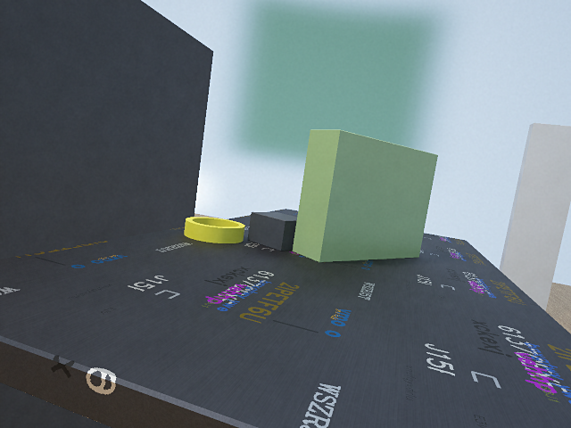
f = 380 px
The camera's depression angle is 7°.
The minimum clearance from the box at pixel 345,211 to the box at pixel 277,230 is 0.007 m.
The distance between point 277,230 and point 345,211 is 0.109 m.
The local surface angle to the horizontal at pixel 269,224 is 90°.
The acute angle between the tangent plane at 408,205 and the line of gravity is 0°.
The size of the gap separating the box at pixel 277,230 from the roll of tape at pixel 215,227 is 0.007 m.
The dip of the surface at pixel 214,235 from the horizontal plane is 90°.
